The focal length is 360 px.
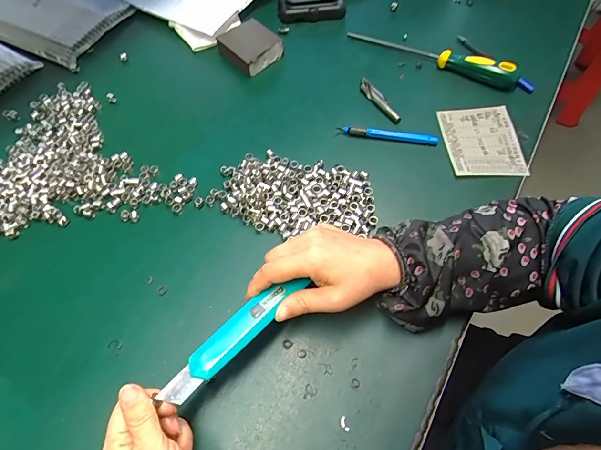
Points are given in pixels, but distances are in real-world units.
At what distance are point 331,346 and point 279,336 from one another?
0.166 feet

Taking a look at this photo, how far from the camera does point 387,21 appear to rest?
1.959 feet

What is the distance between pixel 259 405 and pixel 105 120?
16.55 inches

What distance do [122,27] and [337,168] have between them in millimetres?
464

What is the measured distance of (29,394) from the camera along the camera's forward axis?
33.1 centimetres

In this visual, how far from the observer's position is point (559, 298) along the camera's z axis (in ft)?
1.029

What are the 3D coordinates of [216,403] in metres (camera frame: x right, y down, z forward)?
(-0.075, 0.160, 0.323)

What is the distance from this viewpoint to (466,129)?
0.472 m

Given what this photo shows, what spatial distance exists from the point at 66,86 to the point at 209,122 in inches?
8.77

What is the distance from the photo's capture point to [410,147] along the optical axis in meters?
0.463

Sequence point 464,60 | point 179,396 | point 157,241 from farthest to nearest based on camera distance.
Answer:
point 464,60 > point 157,241 > point 179,396

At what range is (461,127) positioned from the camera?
0.473m

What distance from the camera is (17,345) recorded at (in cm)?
34.8

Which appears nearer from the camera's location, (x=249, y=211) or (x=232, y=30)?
(x=249, y=211)

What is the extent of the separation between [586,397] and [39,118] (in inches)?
25.06

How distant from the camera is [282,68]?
54.8 cm

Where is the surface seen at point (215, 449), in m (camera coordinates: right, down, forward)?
(-0.072, 0.191, 0.306)

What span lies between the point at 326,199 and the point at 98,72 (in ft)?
1.332

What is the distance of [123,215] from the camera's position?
412 mm

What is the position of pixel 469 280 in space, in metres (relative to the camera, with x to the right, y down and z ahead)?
(0.151, 0.049, 0.324)

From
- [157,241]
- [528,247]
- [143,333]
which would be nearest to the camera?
[528,247]

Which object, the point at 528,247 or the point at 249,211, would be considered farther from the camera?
the point at 249,211
